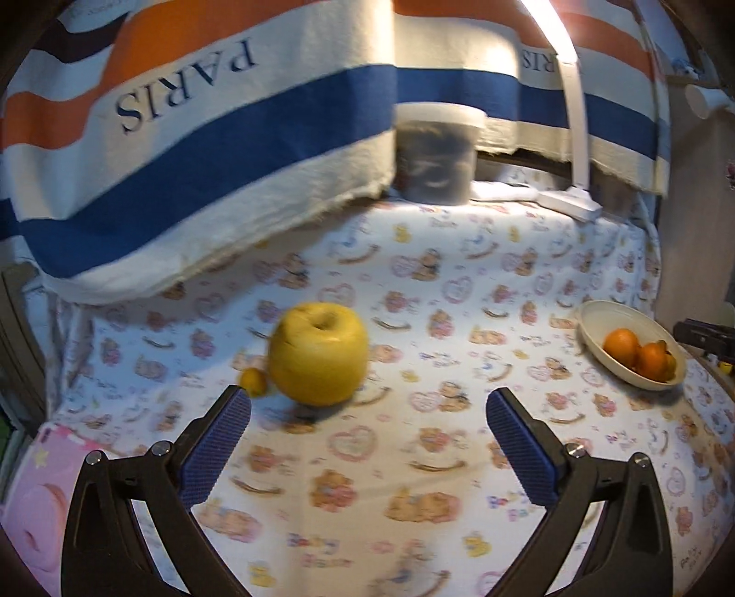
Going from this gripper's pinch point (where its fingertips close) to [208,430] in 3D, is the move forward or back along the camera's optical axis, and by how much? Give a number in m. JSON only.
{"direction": "back", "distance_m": 0.058}

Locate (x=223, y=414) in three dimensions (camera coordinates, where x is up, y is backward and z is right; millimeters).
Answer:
(-37, -83, -49)

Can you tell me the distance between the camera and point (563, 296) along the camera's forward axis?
0.336 meters

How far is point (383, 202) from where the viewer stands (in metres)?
0.267

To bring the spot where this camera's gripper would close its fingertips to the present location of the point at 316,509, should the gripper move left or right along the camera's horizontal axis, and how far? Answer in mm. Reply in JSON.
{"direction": "left", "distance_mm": 32}

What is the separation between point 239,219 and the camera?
0.190 meters

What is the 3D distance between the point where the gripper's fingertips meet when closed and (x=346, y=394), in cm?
9.8

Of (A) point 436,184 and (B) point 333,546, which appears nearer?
(B) point 333,546

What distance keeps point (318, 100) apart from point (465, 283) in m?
0.235

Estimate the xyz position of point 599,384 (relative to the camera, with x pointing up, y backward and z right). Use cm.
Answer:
(-8.4, -22.1, 25.4)

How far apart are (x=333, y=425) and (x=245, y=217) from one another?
0.579 feet

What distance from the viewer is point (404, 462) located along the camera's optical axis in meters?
0.182

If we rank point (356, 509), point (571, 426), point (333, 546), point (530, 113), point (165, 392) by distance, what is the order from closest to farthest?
1. point (333, 546)
2. point (356, 509)
3. point (571, 426)
4. point (165, 392)
5. point (530, 113)

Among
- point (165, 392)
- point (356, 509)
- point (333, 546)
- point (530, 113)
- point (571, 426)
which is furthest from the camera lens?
point (530, 113)

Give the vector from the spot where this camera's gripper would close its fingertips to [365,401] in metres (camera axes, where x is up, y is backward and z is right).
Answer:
(-0.047, -0.106, 0.000)

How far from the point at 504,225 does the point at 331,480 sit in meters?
0.290

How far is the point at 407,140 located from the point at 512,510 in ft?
1.085

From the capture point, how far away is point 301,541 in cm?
12.7

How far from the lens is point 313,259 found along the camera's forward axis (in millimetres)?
256

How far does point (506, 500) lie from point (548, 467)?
0.132 m

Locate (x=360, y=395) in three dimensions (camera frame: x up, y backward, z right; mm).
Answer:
(-79, -244, -5)

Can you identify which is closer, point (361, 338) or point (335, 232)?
point (361, 338)

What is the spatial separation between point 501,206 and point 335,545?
34.8 cm

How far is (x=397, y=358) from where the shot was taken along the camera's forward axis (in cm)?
28.7

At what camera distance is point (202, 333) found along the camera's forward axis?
26.5cm

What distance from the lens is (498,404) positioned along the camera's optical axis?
3.75 inches
